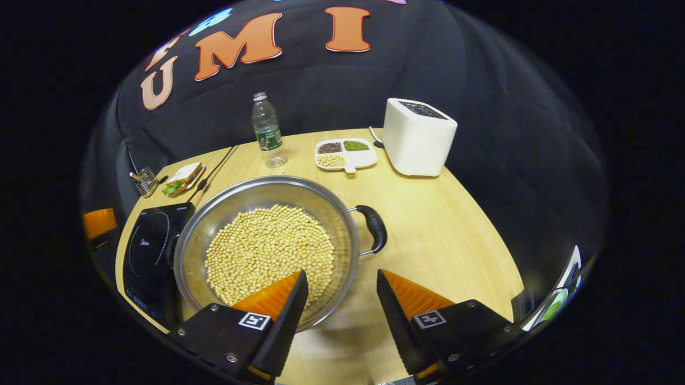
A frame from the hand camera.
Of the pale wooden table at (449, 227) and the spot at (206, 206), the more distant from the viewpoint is the pale wooden table at (449, 227).
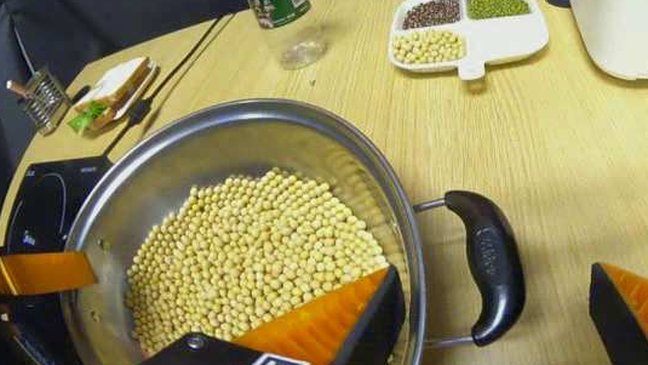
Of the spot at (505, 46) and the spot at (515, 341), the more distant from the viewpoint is the spot at (505, 46).
